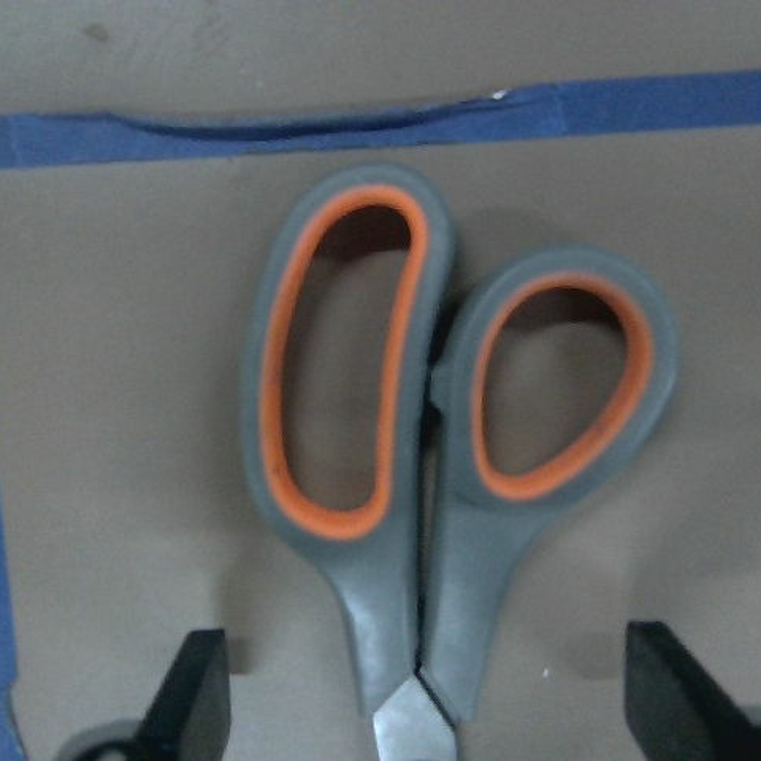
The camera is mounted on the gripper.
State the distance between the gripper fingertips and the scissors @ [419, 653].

about 1.7 centimeters

